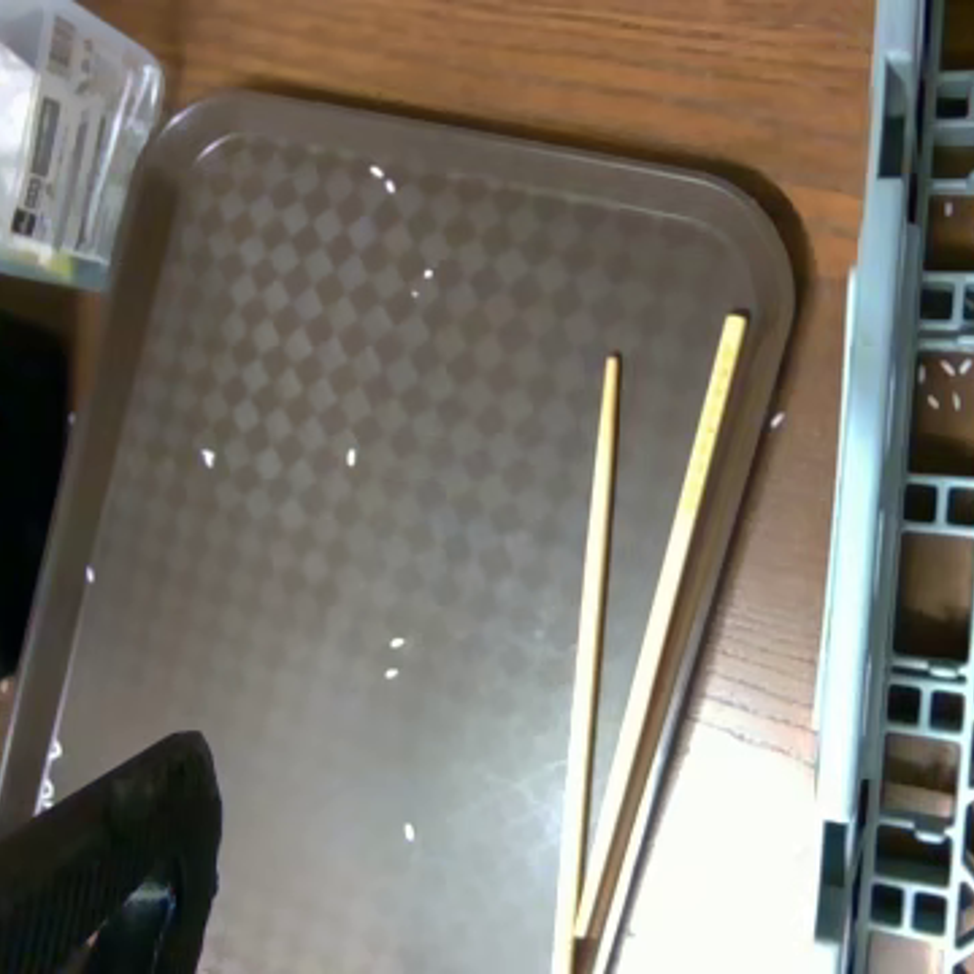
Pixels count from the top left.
Looking at this photo, what's the depth of the black tray at 4,355 (mm)? Roughly is fine. Answer: 395 mm
Is the black tray at 4,355 left or right of the robot hand? Answer: Left
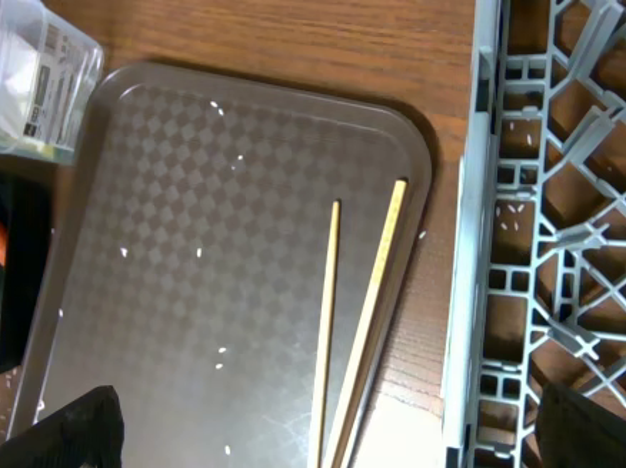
Looking at this photo, what's the depth of the black tray at 17,200 (mm)? Roughly is fine. Answer: 399 mm
Is the black tray at 17,200 left or right of the robot hand? Answer: Left
